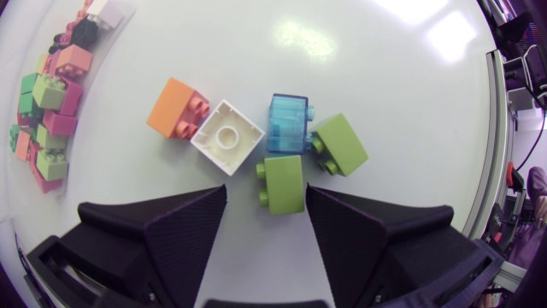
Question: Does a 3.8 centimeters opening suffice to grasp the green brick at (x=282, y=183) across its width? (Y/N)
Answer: Y

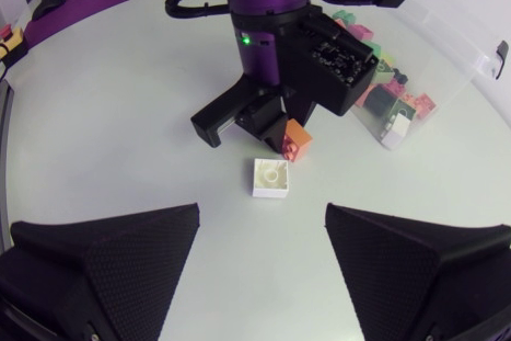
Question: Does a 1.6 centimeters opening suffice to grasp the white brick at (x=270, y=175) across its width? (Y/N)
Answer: N

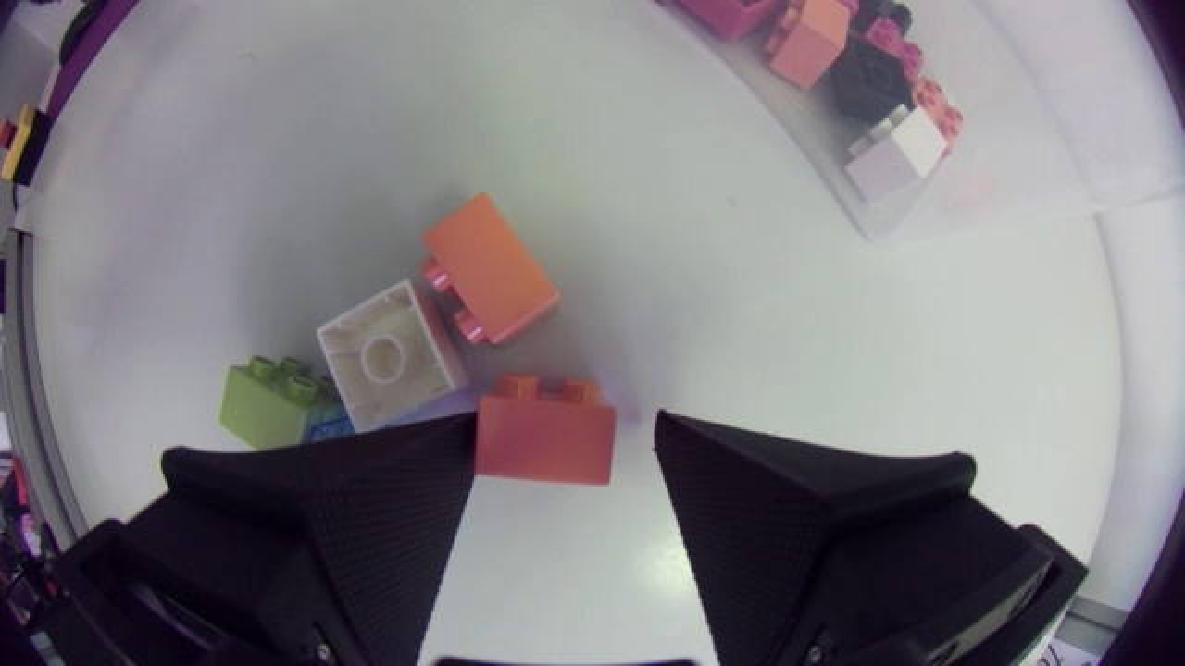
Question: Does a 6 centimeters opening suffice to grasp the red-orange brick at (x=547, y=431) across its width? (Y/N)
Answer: Y

